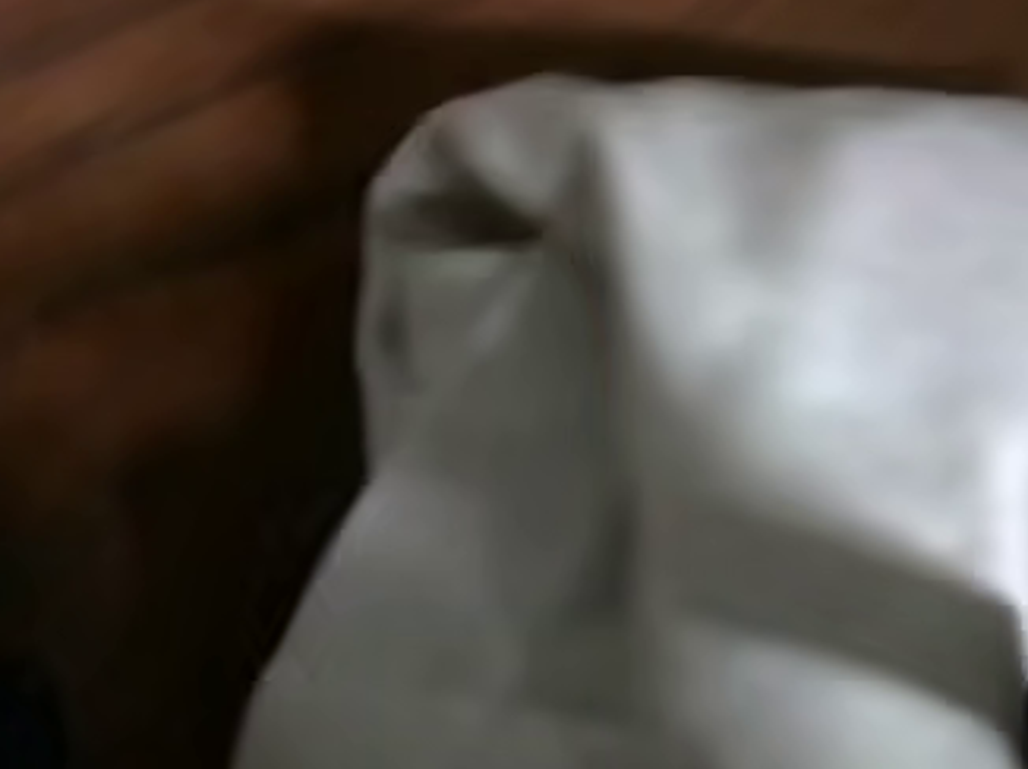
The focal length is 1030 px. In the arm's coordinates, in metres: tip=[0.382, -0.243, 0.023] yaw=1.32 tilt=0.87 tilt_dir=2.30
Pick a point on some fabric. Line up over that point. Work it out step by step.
Fabric: pixel (834, 354)
Where the gripper would land: (540, 704)
Gap right in the image ≈ 0.022 m
Gap up in the image ≈ 0.032 m
Image right, in the arm's axes = (cos(yaw), sin(yaw)) = (cos(1.32), sin(1.32)) = (0.248, 0.969)
Image up, in the arm's axes = (-sin(yaw), cos(yaw)) = (-0.969, 0.248)
Move = gap right * image right + gap up * image up = 0.022 * (0.248, 0.969) + 0.032 * (-0.969, 0.248) = (-0.026, 0.029) m
Target = tip + move = (0.382, -0.243) + (-0.026, 0.029) = (0.356, -0.214) m
Distance to move = sqrt((-0.026)^2 + 0.029^2) = 0.039 m
Lined up to begin with (within 0.02 m)? 0.039 >= 0.02, so no
